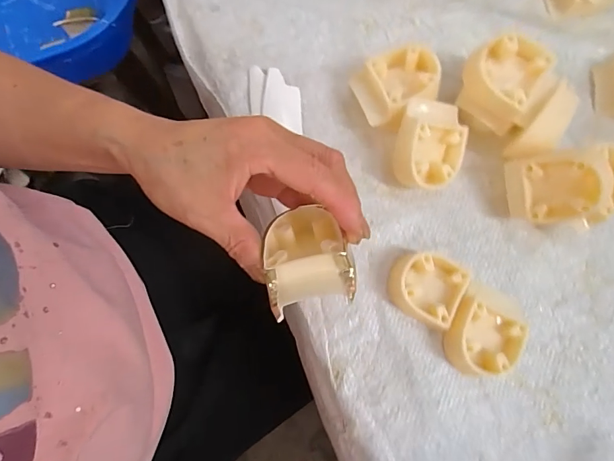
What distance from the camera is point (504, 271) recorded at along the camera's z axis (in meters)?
0.298

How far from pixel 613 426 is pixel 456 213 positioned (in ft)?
0.612

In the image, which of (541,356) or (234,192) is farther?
(541,356)

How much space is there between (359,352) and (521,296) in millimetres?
130

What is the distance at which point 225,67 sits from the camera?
328 mm

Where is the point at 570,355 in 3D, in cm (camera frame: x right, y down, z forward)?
(19.4, 9.2, 28.6)

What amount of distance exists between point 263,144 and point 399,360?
0.610 feet

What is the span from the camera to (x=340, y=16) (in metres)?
0.336

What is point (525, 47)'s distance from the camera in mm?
272

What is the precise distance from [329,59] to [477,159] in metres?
0.148

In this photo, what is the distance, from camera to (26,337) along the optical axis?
218 mm

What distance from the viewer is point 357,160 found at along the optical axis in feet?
1.039

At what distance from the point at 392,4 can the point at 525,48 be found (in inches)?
4.84

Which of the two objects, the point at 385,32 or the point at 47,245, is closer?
the point at 47,245

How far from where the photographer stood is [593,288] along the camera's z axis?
0.298 metres

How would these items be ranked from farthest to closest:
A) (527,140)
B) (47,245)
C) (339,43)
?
(339,43), (527,140), (47,245)

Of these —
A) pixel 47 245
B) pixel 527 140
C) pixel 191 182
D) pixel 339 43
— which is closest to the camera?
pixel 191 182

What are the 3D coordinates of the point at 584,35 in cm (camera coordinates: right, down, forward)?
(24.3, -17.1, 34.3)

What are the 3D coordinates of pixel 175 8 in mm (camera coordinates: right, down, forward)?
(-114, -193, 343)

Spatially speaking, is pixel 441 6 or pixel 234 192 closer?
pixel 234 192

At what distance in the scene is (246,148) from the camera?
194mm

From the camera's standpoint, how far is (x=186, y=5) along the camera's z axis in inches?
13.36

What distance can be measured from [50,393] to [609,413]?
372 mm
